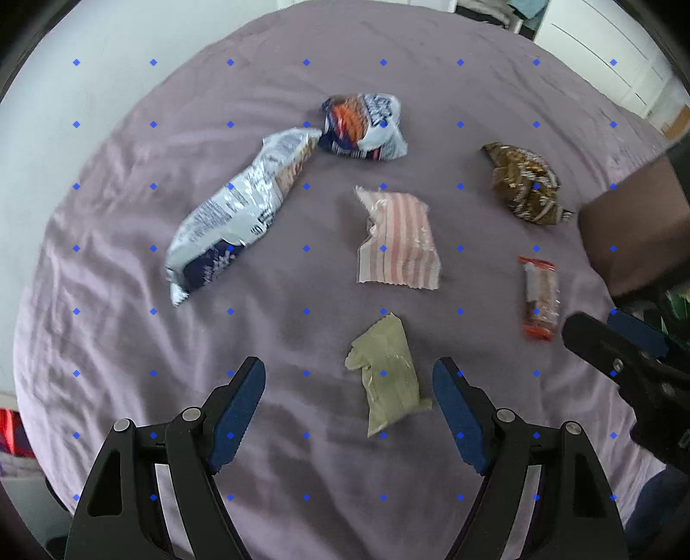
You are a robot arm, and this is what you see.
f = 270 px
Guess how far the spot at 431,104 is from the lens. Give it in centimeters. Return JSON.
{"value_cm": 22.6}
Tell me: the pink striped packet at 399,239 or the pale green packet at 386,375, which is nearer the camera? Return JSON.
{"value": "pale green packet"}
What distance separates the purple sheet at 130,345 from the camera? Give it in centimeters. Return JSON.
{"value_cm": 11.6}
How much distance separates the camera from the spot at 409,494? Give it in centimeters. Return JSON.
{"value_cm": 10.7}
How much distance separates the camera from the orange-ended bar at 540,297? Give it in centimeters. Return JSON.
{"value_cm": 14.7}
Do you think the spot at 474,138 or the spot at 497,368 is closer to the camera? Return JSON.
{"value": "spot at 497,368"}
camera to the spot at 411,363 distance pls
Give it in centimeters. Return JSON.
{"value_cm": 11.9}
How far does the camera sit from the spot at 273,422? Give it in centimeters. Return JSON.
{"value_cm": 11.7}
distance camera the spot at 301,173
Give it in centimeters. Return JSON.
{"value_cm": 17.3}
